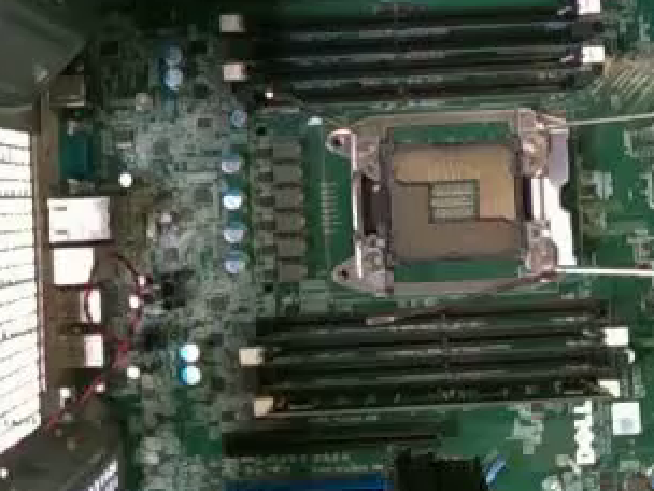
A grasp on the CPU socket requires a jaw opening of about 3.4 in.
